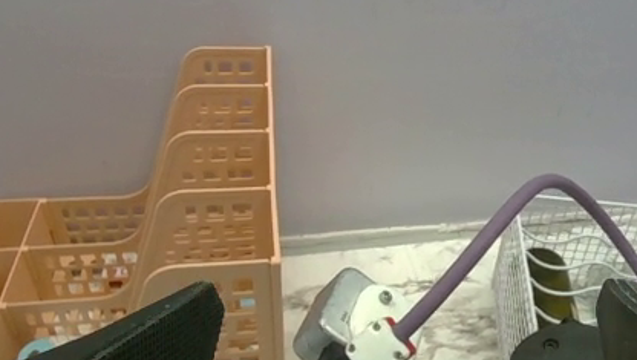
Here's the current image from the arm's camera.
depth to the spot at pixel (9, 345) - 0.671 m
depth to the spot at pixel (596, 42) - 0.774 m
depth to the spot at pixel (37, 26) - 0.694 m
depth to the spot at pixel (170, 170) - 0.589 m
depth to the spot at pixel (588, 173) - 0.896 m
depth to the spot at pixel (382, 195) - 0.868 m
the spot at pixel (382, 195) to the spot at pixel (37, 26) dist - 0.421 m
